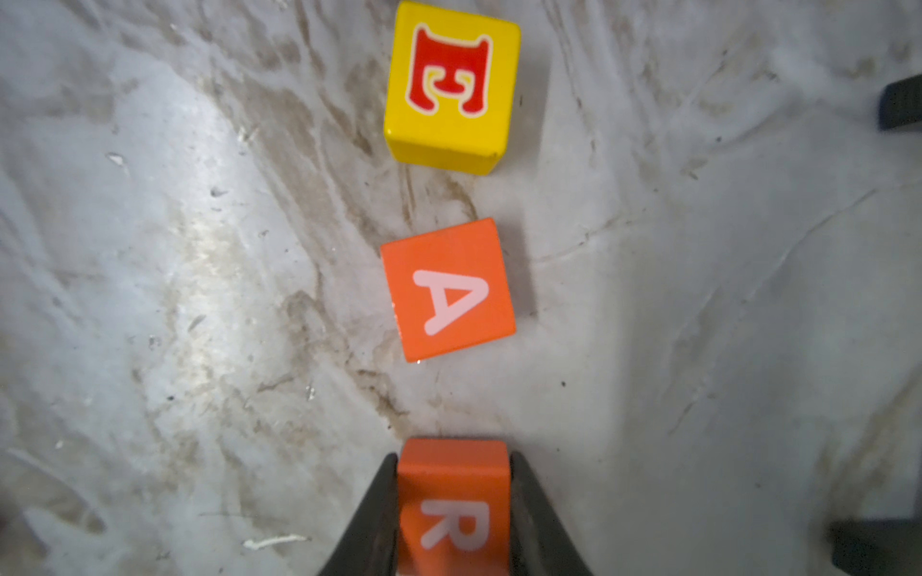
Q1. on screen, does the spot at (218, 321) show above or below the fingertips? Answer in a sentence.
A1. The spot at (218, 321) appears above the fingertips in the photo.

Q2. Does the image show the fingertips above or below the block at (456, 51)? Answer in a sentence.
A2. In the image, the fingertips are below the block at (456, 51).

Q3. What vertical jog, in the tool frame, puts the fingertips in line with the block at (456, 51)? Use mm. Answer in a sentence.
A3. It's 100 millimeters up in the gripper's frame.

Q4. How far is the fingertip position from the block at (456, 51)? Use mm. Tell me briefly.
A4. About 103 millimeters straight-line.

